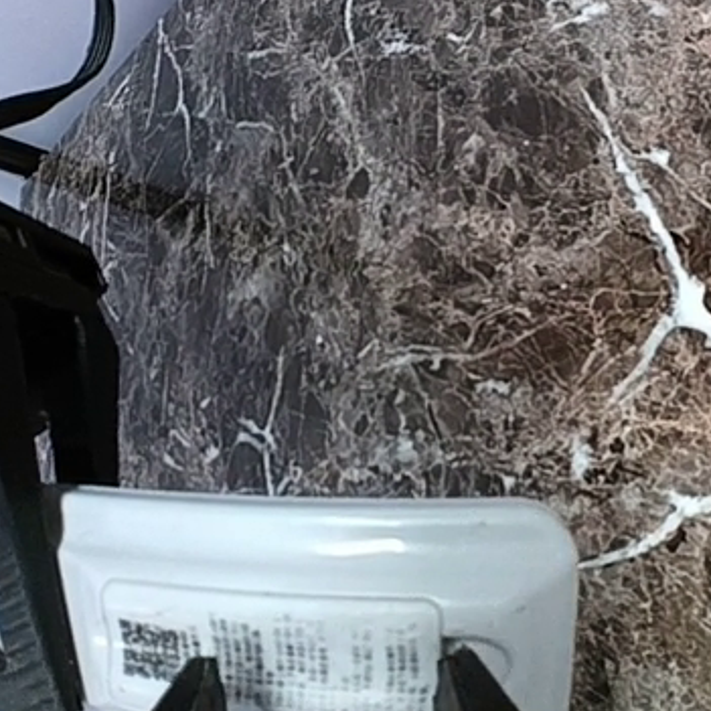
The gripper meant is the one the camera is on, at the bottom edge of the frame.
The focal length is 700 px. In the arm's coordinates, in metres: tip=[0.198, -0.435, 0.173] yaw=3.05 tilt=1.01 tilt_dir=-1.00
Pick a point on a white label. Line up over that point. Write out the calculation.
White label: at (321, 665)
Spot straight below the gripper: (361, 675)
Offset right in the image ≈ -0.005 m
Offset up in the image ≈ 0.002 m
Image right, in the arm's axes = (cos(yaw), sin(yaw)) = (cos(3.05), sin(3.05)) = (-0.996, 0.091)
Image up, in the arm's axes = (-sin(yaw), cos(yaw)) = (-0.091, -0.996)
Move = offset right × image right + offset up × image up = -0.005 × (-0.996, 0.091) + 0.002 × (-0.091, -0.996) = (0.005, -0.002) m
New position = tip + move = (0.198, -0.435) + (0.005, -0.002) = (0.203, -0.437) m
Distance to move = √(0.005² + (-0.002)²) = 0.005 m
Lined up already (within 0.02 m)? 0.005 < 0.02, so yes
